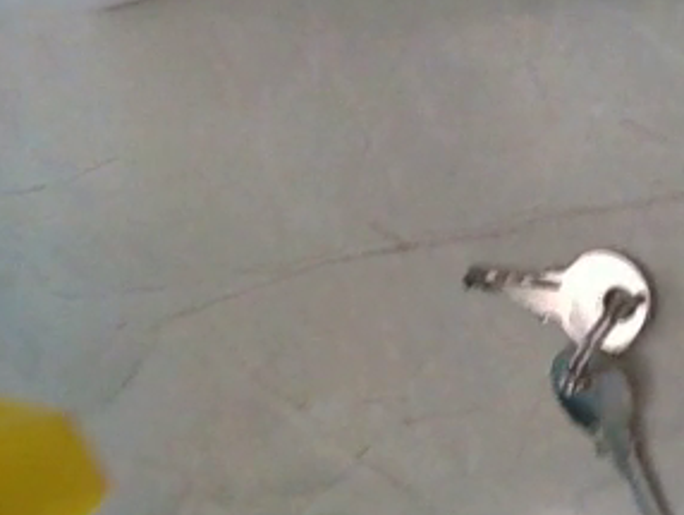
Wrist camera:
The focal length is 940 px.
The range from the camera to the point at (364, 173) is 15.3 centimetres.
The distance from the point at (544, 456) to the point at (221, 99) is 8.4 centimetres.
The point at (321, 489) lies at roughly 17.2 centimetres from the camera.
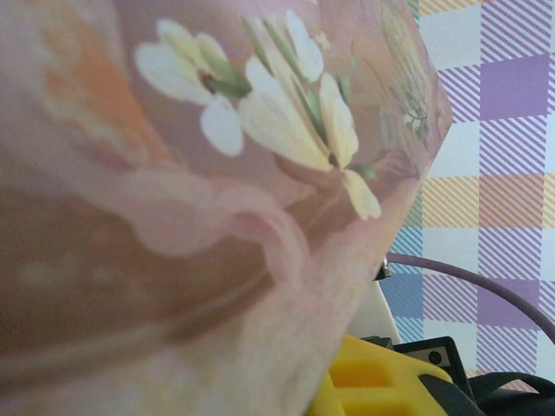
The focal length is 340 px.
The range from the camera to the point at (503, 325) is 58.7 centimetres.
The distance from the point at (503, 325) to the point at (446, 72) is 43.7 centimetres.
The point at (535, 100) lies at roughly 52.0 centimetres from the camera.
